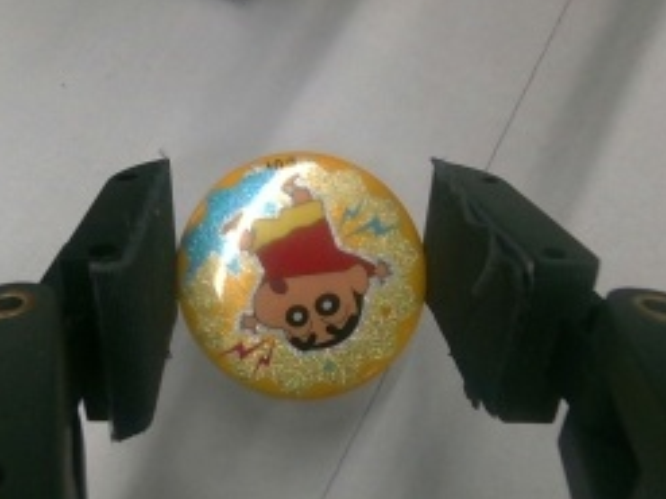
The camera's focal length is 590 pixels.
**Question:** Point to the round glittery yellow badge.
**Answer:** (300, 276)

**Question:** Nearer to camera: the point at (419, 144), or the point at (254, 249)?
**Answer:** The point at (254, 249).

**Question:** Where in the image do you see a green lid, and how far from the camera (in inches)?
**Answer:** I don't see any green lid in this image.

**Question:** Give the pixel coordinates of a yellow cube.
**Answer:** I don't see the yellow cube anywhere in the frame.

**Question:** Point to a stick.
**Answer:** This photo doesn't show any stick.

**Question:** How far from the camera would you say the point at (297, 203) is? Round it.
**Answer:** ~4 in.

